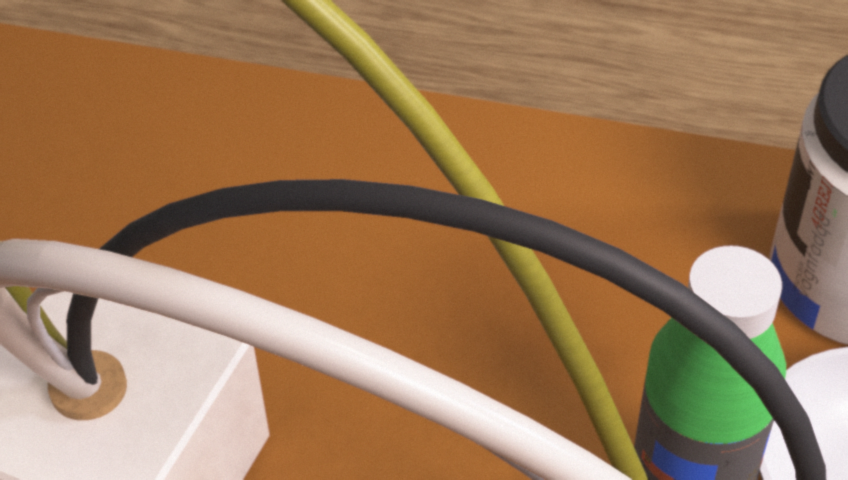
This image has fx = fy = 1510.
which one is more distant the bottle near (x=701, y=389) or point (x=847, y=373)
point (x=847, y=373)
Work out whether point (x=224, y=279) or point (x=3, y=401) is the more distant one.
point (x=224, y=279)
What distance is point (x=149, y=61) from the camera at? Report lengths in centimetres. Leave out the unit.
79.7
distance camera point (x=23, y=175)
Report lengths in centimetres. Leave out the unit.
74.5
